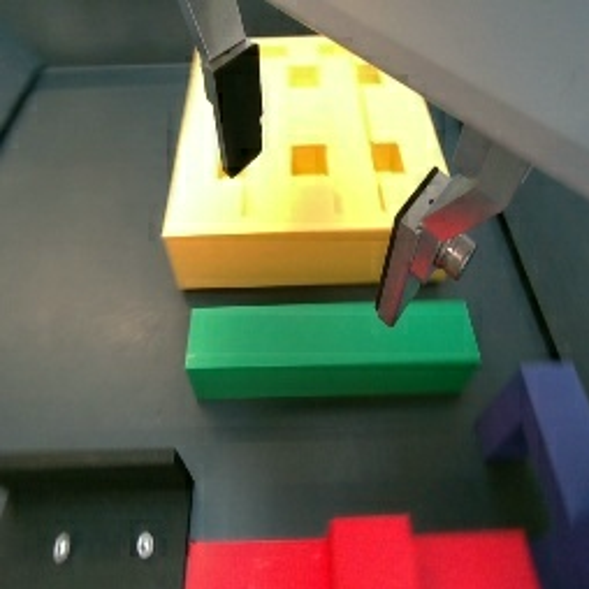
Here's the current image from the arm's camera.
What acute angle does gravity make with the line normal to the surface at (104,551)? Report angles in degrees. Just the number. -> 1
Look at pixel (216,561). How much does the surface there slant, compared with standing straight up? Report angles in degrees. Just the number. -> 87
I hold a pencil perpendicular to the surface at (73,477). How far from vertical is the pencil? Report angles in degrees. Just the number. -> 88
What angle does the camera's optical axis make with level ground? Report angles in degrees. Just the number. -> 53
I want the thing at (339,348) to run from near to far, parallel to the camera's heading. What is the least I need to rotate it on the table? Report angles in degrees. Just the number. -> 88
